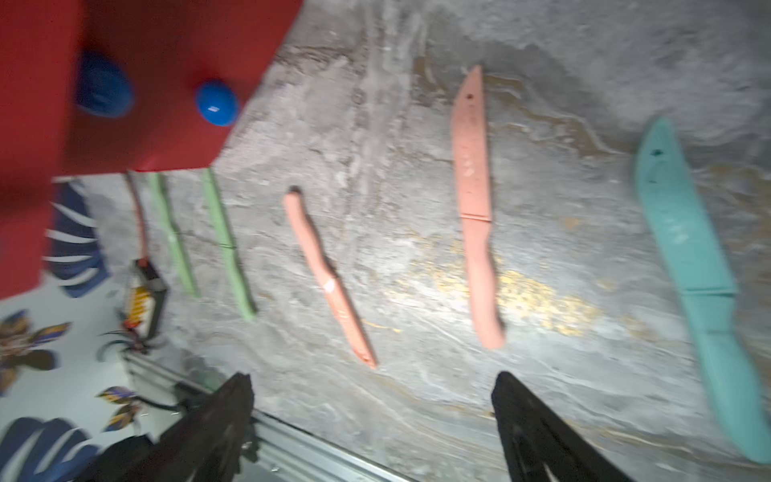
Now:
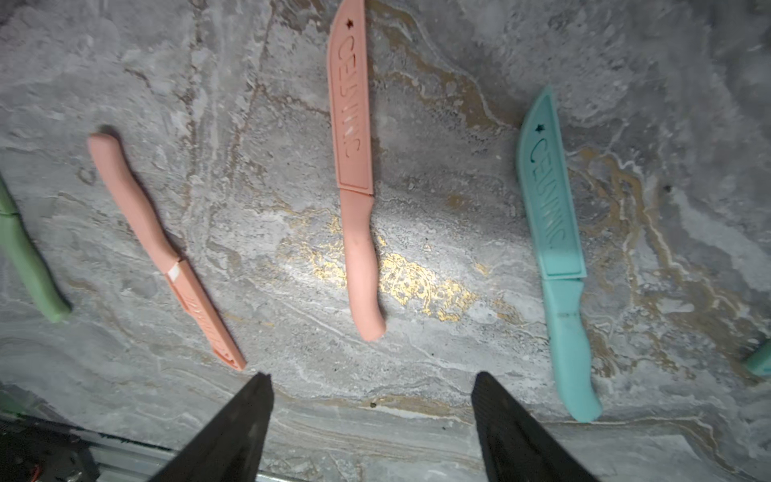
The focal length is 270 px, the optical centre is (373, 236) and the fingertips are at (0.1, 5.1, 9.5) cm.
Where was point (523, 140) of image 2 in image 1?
[640, 164]
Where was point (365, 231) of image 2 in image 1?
[484, 251]
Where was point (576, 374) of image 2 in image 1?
[740, 404]
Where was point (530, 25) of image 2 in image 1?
[636, 70]
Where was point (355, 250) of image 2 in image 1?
[476, 267]
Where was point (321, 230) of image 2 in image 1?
[444, 252]
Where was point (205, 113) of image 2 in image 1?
[358, 171]
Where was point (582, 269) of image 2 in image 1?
[730, 284]
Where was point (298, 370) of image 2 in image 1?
[422, 374]
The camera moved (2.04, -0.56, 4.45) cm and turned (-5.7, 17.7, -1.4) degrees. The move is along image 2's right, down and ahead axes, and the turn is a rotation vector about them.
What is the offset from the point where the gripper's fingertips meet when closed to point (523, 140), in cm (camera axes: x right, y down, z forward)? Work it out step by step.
Match in image 1: (640, 164)
Lens distortion: small, but non-square pixels can throw off triangulation
Depth ≈ 12.2 cm
Right of the camera ≈ 6.8 cm
Down from the camera ≈ -4.0 cm
From the fingertips = (right, down, depth) - fingertips = (6.8, -4.0, 12.2) - (0.1, 5.1, 9.5) = (6.7, -9.1, 2.7) cm
Between the fingers? no
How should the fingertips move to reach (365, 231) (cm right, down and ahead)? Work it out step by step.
Match in image 1: (484, 251)
Lens distortion: small
Without the rotation = (484, 251) rotated by (5.7, -17.7, 1.4) degrees = (395, 225)
Shift in x = 395 - 365 = 30 px
Pixels from centre = 395 - 373 = 22 px
Depth = (focal length * move right - pixels from centre * move ahead) / shift = (270 * 2.04 - 22 * 4.45) / 30 = (550.8 - 97.9) / 30 = 452.9 / 30 = 15.1 cm
Right of the camera = (x - centre x) * depth / focal length = (365 - 373) * 15.1 / 270 = -0.4 cm
Down from the camera = (y - centre y) * depth / focal length = (231 - 236) * 15.1 / 270 = -0.3 cm
From the fingertips = (right, down, depth) - fingertips = (-0.4, -0.3, 15.1) - (0.1, 5.1, 9.5) = (-0.5, -5.4, 5.6) cm
Between the fingers? no
